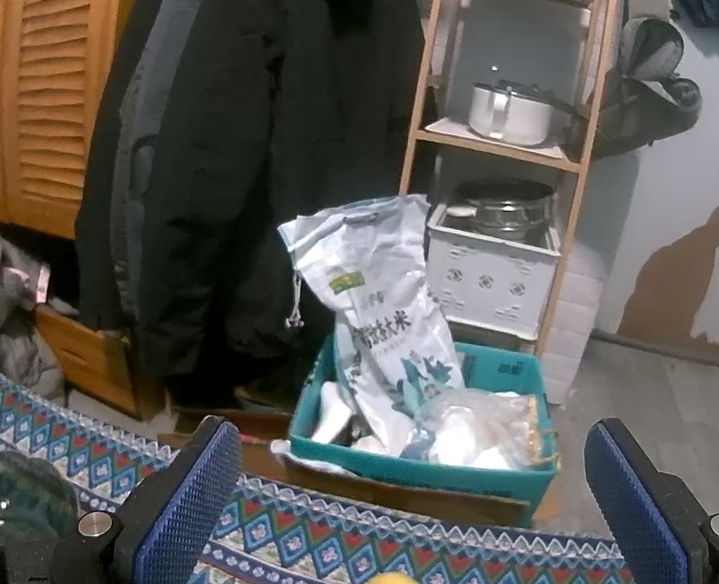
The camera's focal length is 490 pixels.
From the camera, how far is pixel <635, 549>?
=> 75 mm.
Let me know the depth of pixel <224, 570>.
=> 401 mm.
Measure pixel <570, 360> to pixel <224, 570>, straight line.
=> 1033 mm.
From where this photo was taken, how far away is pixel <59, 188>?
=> 843 mm.
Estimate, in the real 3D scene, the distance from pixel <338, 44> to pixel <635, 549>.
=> 799 mm.
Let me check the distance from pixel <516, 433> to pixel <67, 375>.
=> 1043 mm.
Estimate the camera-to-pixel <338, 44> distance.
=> 728 mm.
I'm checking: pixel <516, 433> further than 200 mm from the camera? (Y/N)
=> Y.
